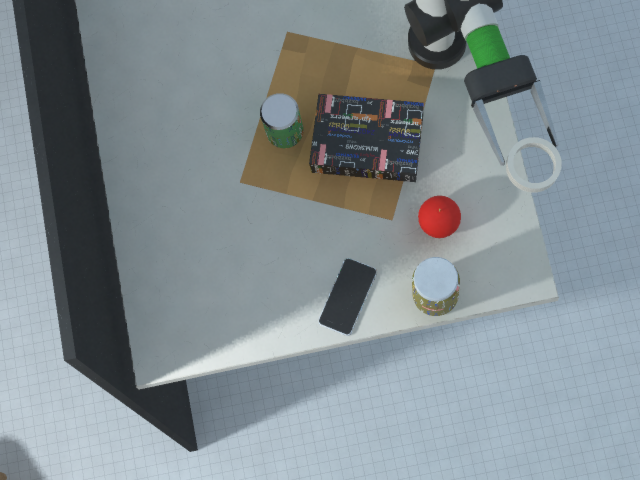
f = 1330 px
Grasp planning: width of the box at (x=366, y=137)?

0.20 m.

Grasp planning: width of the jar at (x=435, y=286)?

0.08 m.

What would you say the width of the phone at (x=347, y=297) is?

0.07 m.

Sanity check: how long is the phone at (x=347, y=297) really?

0.14 m.

